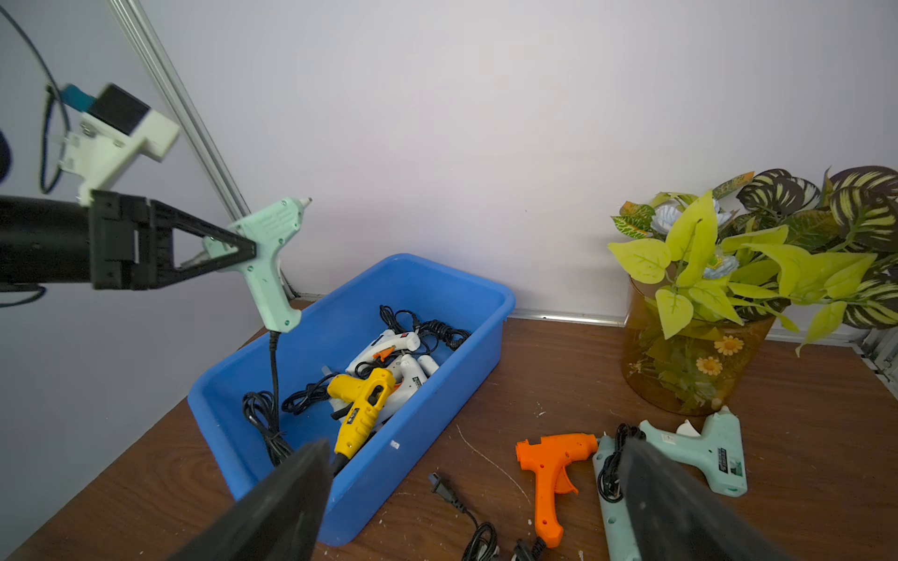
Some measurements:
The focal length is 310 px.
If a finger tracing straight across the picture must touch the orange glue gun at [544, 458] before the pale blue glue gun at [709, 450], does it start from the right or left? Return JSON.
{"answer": "left"}

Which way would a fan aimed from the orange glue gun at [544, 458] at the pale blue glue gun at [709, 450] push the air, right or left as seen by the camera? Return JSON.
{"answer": "right"}

